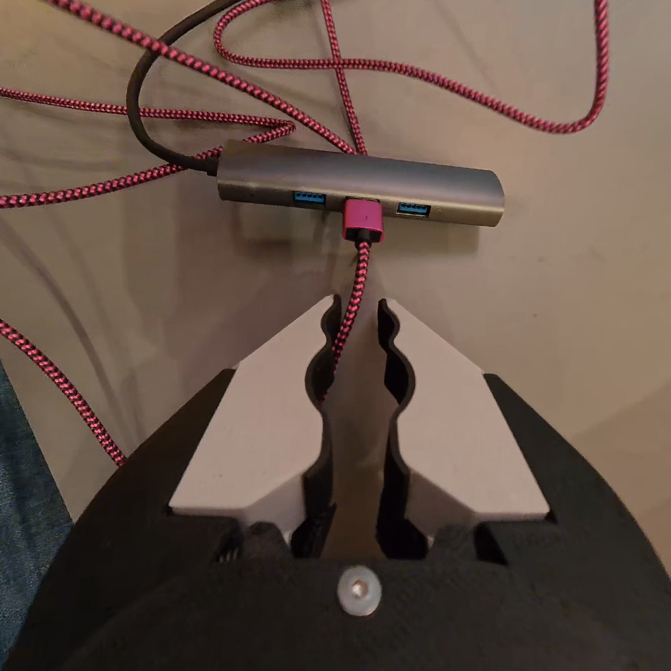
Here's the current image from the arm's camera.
Guess how far the grey USB hub at (358, 178) is from the lens. Round it.
6 inches
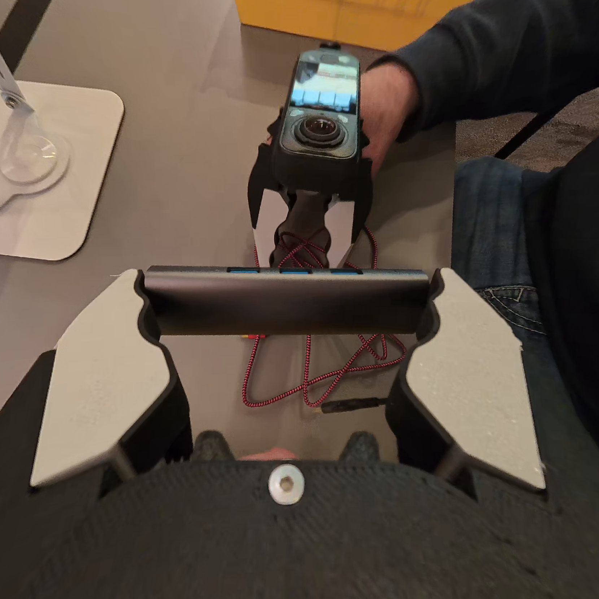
Guess how far the dark USB hub at (285, 302) is from the lens. Round it.
4 inches
